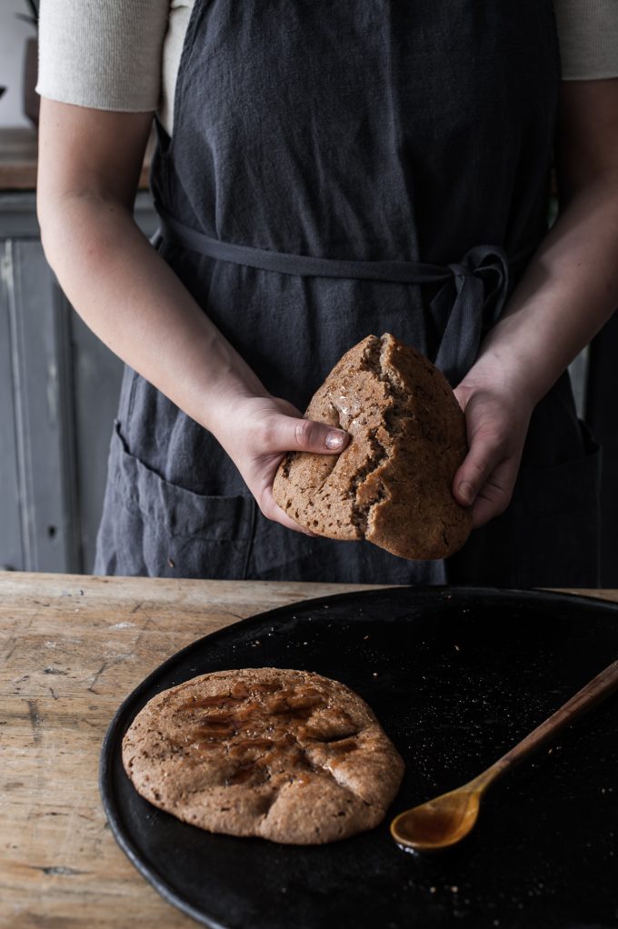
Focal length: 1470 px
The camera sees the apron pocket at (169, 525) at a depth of 4.2 ft.
